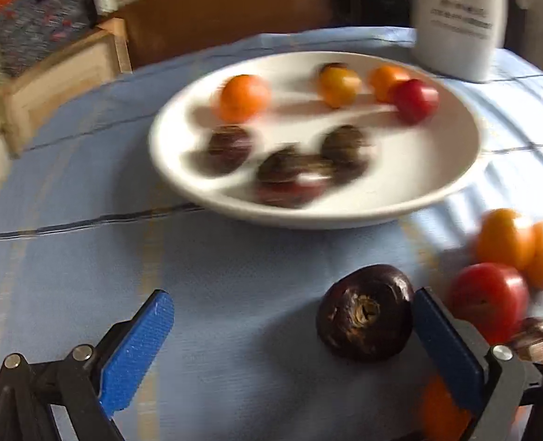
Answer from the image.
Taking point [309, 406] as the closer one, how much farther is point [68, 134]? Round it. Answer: 8 inches, approximately.
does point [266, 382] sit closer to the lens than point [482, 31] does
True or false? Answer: true
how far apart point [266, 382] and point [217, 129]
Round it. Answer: I'd say 6 inches.
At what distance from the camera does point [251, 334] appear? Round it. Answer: It's about 5 inches away.
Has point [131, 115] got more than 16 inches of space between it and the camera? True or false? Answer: false
